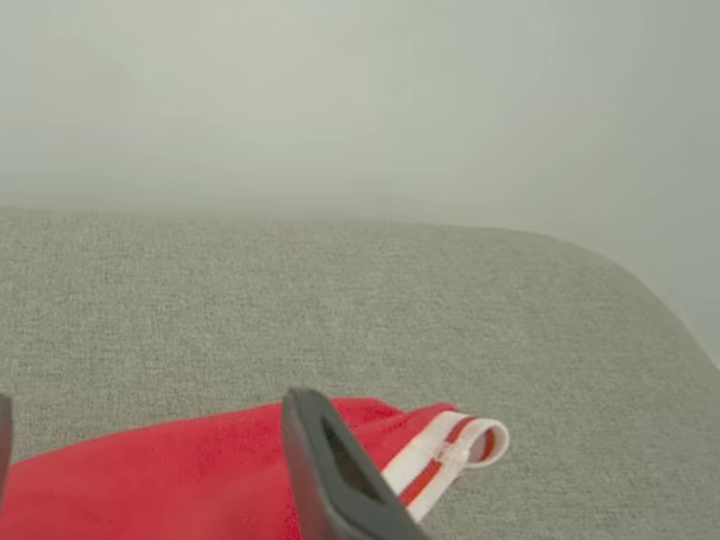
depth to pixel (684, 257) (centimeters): 67.2
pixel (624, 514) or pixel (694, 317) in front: pixel (624, 514)
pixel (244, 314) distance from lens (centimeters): 29.2
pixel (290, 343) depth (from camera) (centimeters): 28.6
